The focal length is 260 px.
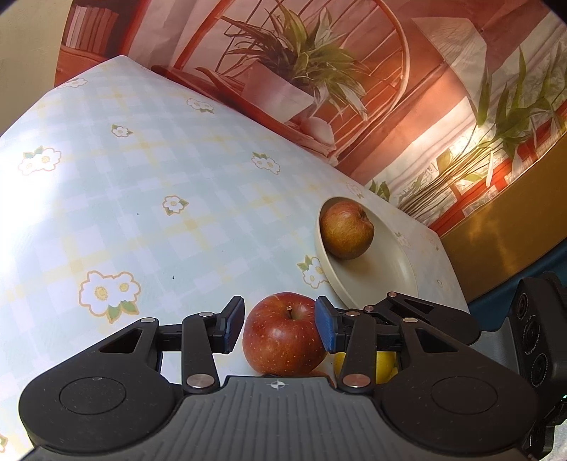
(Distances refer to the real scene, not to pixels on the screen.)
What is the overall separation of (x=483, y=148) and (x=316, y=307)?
0.71 m

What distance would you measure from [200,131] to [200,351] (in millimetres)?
304

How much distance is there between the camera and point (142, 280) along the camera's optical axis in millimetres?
175

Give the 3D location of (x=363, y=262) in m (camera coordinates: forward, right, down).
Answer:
(0.342, 0.114, 0.031)

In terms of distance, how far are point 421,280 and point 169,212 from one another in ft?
1.42

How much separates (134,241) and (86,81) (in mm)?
268

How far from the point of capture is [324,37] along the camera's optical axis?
0.37 meters

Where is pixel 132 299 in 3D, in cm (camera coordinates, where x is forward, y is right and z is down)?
(16.3, -10.2, 4.2)

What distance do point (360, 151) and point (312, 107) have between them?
163 millimetres

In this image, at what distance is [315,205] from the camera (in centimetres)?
36.1

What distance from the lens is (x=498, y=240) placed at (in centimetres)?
67.3

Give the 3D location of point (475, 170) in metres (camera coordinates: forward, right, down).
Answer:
(0.578, 0.556, -0.194)

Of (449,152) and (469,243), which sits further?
(469,243)

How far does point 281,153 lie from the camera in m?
0.40

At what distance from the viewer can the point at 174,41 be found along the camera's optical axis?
371 millimetres

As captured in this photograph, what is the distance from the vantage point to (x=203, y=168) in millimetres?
275

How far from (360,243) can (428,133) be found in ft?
1.42

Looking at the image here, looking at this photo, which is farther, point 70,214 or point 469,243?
point 469,243

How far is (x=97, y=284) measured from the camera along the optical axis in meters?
0.15

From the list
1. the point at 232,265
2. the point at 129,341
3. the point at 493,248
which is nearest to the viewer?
the point at 129,341

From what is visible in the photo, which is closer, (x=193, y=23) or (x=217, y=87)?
(x=193, y=23)

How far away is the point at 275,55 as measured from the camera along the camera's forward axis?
40.5 centimetres

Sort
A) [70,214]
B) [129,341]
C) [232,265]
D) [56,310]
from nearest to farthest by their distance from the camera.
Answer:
[129,341], [56,310], [70,214], [232,265]
